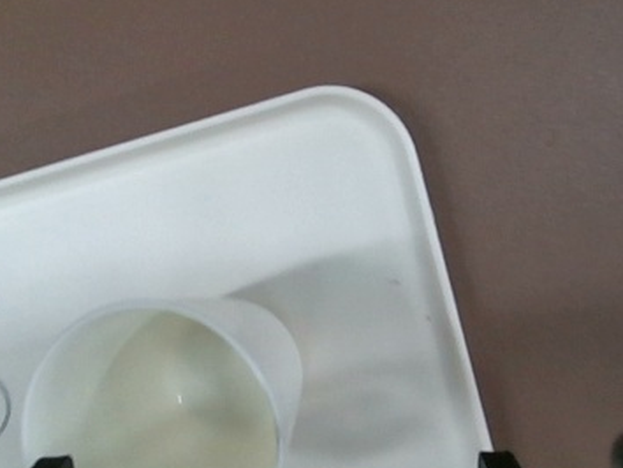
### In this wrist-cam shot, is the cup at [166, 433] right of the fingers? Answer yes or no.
No.

